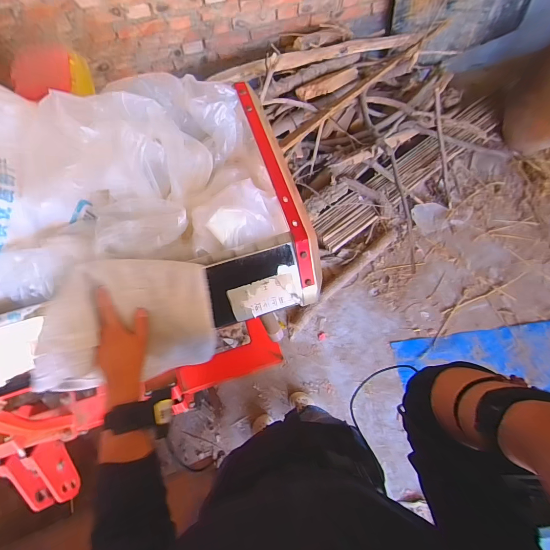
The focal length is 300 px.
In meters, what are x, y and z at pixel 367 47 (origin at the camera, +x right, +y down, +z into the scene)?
(0.434, -1.068, 1.389)

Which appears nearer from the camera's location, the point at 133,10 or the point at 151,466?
the point at 151,466

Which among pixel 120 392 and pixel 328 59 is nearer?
pixel 120 392

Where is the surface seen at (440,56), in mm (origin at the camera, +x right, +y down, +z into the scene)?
(914, -1206, 1640)

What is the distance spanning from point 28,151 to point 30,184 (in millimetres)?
49

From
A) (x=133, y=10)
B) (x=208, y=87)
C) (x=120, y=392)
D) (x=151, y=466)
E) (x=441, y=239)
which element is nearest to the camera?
(x=151, y=466)

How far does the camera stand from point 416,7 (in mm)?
1455

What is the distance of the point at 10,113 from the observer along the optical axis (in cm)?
44.1

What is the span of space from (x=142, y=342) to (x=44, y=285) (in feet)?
0.55

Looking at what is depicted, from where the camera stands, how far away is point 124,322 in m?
0.45

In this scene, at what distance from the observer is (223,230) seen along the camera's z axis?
45.9 centimetres

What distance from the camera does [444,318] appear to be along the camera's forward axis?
1.38m

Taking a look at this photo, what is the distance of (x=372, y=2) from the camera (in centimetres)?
145.1

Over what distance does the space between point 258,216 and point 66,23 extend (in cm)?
144.2

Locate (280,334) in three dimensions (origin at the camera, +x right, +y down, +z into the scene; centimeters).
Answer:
(1.6, 16.5, 82.5)

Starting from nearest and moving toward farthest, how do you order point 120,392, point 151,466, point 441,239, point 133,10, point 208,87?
1. point 151,466
2. point 120,392
3. point 208,87
4. point 133,10
5. point 441,239

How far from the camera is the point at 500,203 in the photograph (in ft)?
5.22

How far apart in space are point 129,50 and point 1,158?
1295 mm

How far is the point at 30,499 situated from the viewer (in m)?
0.82

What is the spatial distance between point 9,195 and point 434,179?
1.81m

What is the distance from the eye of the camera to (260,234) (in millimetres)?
493

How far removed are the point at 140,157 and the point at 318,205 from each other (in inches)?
43.73

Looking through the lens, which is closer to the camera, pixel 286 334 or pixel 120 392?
pixel 120 392
